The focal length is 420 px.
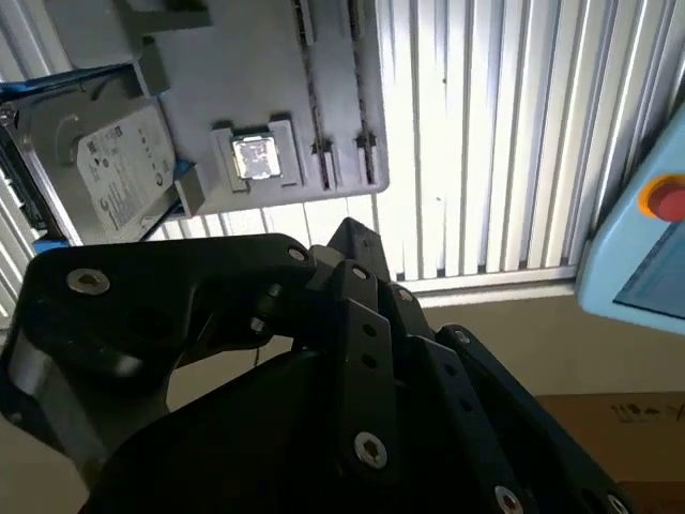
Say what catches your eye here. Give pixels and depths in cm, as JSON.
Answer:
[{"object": "red button", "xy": [670, 200], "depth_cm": 32.1}]

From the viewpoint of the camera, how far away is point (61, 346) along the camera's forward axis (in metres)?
0.063

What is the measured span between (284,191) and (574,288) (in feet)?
0.985

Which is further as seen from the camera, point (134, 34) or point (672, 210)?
point (672, 210)

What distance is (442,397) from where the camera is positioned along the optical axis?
0.081 m

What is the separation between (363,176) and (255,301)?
0.245 metres

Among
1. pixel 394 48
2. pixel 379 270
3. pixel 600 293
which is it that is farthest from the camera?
pixel 600 293

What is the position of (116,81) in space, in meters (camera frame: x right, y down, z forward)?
(-0.146, -0.113, 0.272)

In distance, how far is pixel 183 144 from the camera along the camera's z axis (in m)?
0.343

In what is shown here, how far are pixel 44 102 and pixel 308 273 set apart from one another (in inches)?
7.62

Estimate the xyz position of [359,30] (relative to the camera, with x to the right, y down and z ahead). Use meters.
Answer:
(0.012, -0.157, 0.293)

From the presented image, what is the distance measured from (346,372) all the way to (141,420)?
0.034 m

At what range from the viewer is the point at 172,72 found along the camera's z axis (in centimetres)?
31.5

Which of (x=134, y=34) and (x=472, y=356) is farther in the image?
(x=134, y=34)

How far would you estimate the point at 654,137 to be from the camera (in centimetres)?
34.7

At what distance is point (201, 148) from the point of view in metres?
0.345

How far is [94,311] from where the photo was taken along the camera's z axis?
0.067 metres

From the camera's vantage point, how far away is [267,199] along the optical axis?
368 millimetres
